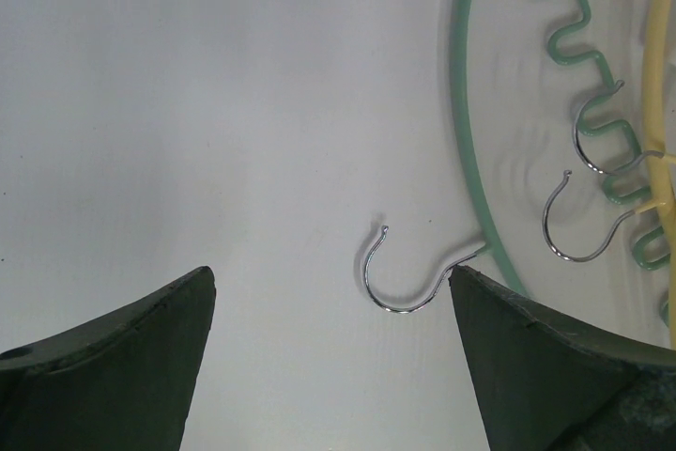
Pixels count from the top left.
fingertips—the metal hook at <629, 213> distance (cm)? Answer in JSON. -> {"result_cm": 20.5}
